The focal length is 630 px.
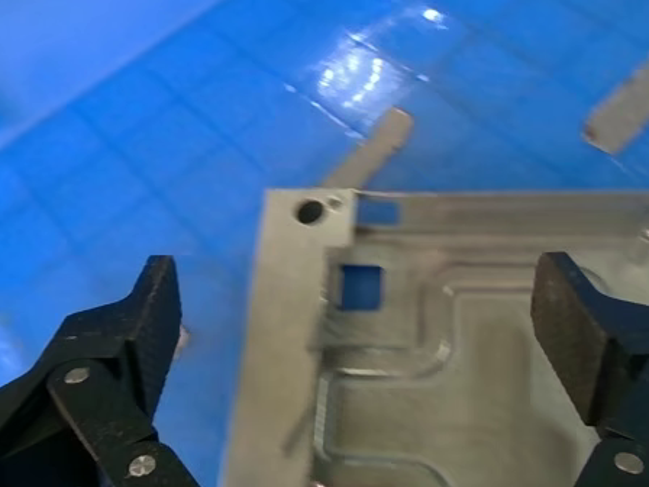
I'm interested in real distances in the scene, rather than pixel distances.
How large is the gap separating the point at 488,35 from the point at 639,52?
7.5 cm

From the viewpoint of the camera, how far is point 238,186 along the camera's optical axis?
31.3 centimetres

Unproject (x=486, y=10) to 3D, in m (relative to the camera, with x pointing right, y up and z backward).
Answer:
(0.090, 0.130, -0.353)

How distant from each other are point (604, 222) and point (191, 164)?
0.649ft

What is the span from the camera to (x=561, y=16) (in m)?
0.34

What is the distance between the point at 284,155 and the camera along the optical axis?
0.32 meters

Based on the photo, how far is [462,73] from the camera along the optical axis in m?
0.33

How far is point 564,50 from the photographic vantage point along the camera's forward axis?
1.071ft

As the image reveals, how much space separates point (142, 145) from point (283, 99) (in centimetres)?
8.0

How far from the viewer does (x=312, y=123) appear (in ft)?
1.07

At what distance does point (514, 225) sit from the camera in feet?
0.88

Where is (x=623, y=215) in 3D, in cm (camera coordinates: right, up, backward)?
(12.3, 1.2, -26.1)

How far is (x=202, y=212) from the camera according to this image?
1.007ft

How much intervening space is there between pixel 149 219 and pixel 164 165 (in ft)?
0.11

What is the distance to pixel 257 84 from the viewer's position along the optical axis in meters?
0.35

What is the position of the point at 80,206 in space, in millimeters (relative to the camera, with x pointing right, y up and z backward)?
(-127, 19, -324)

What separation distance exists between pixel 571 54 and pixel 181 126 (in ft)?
0.68
